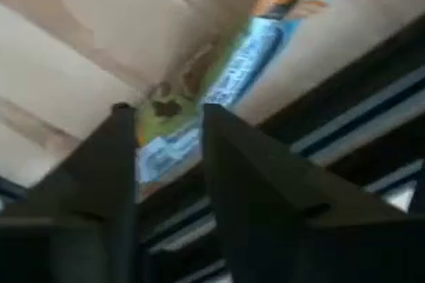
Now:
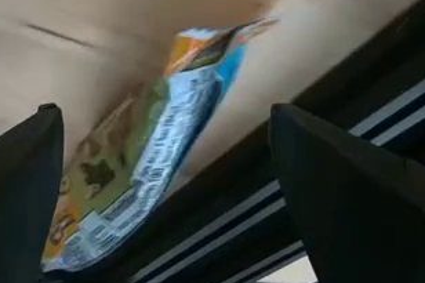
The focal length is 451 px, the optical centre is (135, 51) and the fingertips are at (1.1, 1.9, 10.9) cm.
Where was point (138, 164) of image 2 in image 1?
[210, 91]
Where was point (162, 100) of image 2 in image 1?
[244, 32]
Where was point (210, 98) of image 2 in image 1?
[271, 48]
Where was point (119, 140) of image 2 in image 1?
[197, 73]
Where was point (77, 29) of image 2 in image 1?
out of view
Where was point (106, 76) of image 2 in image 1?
[191, 28]
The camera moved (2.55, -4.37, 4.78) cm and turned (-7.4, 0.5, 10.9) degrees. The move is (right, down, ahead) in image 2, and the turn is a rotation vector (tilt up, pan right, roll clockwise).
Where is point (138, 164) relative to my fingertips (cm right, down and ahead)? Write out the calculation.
Same point in image 1: (210, 91)
Lens distortion: small
With the camera's turn undone = (210, 91) rotated by (7.4, -0.5, -10.9) degrees = (207, 18)
Shift in y = 18 - 164 = -146 px
Pixels from centre = 18 - 51 = -33 px
Depth = (focal length * move down - pixels from centre * move ahead) / shift = (451 * (-4.37) - (-33) * 4.78) / (-146) = (-1970.87 - (-157.74)) / (-146) = -1813.13 / (-146) = 12.4 cm
Right of the camera = (x - centre x) * depth / focal length = (138 - 135) * 12.4 / 451 = 0.1 cm
Down from the camera = (y - centre y) * depth / focal length = (164 - 51) * 12.4 / 451 = 3.1 cm
From the fingertips = (right, down, depth) - fingertips = (0.1, 3.1, 12.4) - (1.1, 1.9, 10.9) = (-1.0, 1.2, 1.5) cm
Between the fingers? maybe
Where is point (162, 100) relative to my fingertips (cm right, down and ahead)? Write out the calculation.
Same point in image 1: (244, 32)
Lens distortion: small
With the camera's turn undone = (244, 32) rotated by (7.4, -0.5, -10.9) degrees = (230, -47)
Shift in y = -47 - 100 = -147 px
Pixels from centre = -47 - 51 = -98 px
Depth = (focal length * move down - pixels from centre * move ahead) / shift = (451 * (-4.37) - (-98) * 4.78) / (-147) = (-1970.87 - (-468.44)) / (-147) = -1502.43 / (-147) = 10.2 cm
Right of the camera = (x - centre x) * depth / focal length = (162 - 135) * 10.2 / 451 = 0.6 cm
Down from the camera = (y - centre y) * depth / focal length = (100 - 51) * 10.2 / 451 = 1.1 cm
From the fingertips = (right, down, depth) - fingertips = (0.6, 1.1, 10.2) - (1.1, 1.9, 10.9) = (-0.5, -0.8, -0.7) cm
Between the fingers? yes
